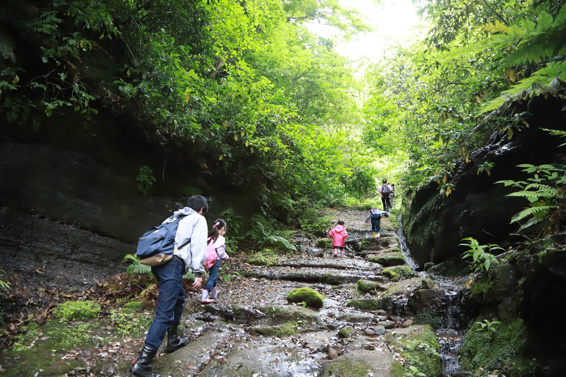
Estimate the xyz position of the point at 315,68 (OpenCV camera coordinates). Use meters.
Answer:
(1.79, -6.51, 16.89)

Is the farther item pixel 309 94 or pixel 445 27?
pixel 309 94

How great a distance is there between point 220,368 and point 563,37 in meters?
4.69

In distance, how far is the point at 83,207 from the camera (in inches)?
248

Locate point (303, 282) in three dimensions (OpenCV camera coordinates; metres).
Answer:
(0.60, 2.69, 8.95)

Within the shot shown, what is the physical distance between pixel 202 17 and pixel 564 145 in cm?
888

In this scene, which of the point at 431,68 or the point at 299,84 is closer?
the point at 431,68

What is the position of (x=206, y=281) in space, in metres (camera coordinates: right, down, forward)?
(-1.79, 2.18, 7.26)

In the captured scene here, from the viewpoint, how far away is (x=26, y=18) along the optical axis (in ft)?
17.4

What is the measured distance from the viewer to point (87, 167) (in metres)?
6.56

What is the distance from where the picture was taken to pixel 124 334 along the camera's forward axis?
4.65 metres

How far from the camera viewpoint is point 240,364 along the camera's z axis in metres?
4.31

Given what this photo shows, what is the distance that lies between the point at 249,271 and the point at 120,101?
5.56 metres

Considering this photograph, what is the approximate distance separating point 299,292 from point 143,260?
13.3 ft

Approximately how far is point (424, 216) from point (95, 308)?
10125 mm

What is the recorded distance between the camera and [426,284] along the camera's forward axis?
23.4ft

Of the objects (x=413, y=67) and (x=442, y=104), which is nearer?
(x=442, y=104)

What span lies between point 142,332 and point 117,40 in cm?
672

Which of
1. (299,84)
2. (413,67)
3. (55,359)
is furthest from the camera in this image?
(299,84)

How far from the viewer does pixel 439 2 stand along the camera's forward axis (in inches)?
313

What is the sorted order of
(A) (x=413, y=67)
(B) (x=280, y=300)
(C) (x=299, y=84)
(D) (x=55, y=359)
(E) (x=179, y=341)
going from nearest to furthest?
1. (D) (x=55, y=359)
2. (E) (x=179, y=341)
3. (B) (x=280, y=300)
4. (A) (x=413, y=67)
5. (C) (x=299, y=84)

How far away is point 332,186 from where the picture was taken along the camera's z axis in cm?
1680

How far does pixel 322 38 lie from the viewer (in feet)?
69.0
